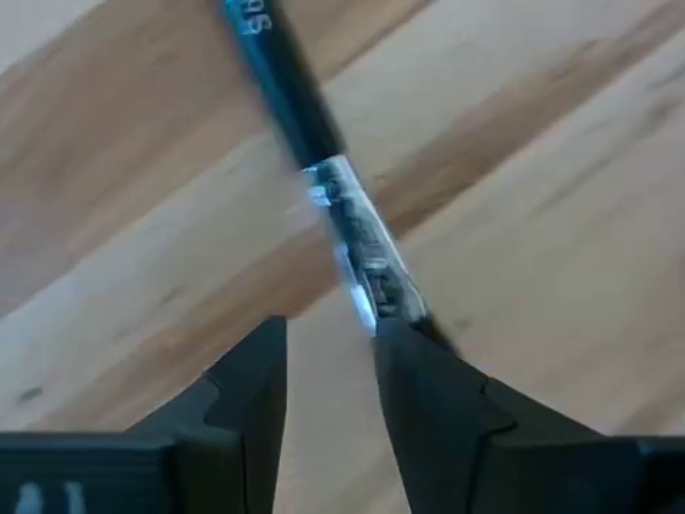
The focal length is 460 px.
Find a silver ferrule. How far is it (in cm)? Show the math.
Pixel: (374, 273)
Edges: (336, 257), (389, 232)
Size in pixels = √((389 − 336)² + (257 − 232)²) = 59 px
Real size ≈ 1.5 cm
Depth = focal length × real size / size in pixels = 460 × 1.5 / 59 = 11.7 cm
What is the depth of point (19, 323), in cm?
10.6
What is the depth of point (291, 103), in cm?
10.7
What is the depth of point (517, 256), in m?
0.125
